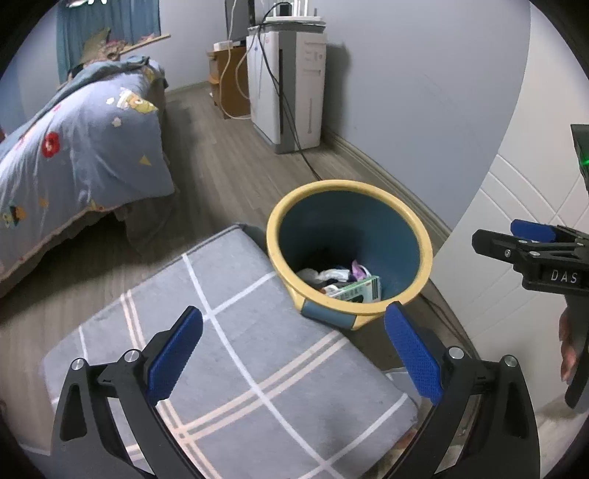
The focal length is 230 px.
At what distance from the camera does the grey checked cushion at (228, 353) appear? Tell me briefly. The depth is 10 in.
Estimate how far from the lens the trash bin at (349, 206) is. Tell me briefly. Maybe 17 in.
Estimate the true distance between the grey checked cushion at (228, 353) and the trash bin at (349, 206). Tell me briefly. Straight line: 13 in.
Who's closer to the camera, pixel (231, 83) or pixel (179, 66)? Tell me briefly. Pixel (231, 83), I think.
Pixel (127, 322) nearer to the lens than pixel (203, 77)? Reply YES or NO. YES
